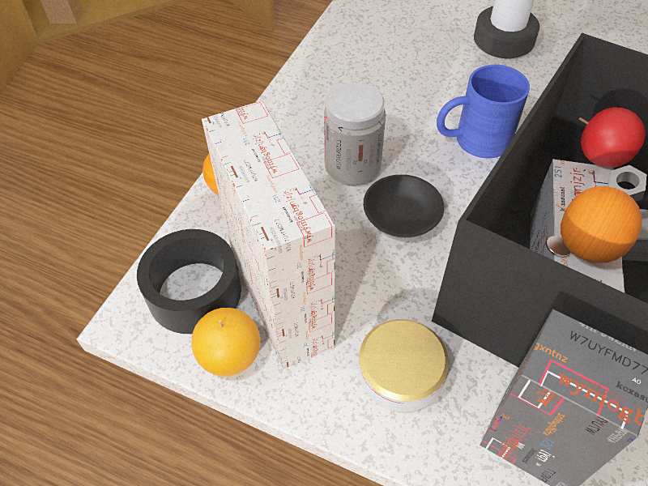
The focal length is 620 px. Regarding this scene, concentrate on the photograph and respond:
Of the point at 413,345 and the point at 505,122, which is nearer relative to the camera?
the point at 413,345

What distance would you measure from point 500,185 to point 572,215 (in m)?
0.085

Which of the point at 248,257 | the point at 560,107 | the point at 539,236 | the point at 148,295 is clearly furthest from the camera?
the point at 560,107

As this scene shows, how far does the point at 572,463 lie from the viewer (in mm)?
495

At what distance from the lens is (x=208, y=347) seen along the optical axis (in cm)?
57.0

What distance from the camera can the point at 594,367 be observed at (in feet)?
1.461

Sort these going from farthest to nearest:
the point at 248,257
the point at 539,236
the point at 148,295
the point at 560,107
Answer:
1. the point at 560,107
2. the point at 539,236
3. the point at 148,295
4. the point at 248,257

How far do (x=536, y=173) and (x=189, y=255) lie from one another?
1.411 ft

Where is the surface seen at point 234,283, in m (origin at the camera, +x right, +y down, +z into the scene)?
(-0.092, 0.041, 0.632)

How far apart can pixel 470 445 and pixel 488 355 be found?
9.6 centimetres

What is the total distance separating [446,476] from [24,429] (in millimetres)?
1018

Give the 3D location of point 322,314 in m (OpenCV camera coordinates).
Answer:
(-0.001, 0.065, 0.562)

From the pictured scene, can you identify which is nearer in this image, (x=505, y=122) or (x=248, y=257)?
(x=248, y=257)

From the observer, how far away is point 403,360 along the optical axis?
1.908 feet

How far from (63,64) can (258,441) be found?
4.509ft

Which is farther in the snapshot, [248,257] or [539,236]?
[539,236]

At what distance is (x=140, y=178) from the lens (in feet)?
5.423

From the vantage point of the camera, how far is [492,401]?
0.594m

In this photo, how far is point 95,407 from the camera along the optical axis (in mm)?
1279

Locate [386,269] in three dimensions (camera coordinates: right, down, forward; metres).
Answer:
(0.070, 0.029, 0.684)

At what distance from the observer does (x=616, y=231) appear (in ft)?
1.705

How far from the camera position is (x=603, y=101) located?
0.691m

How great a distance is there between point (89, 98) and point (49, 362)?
0.861 meters
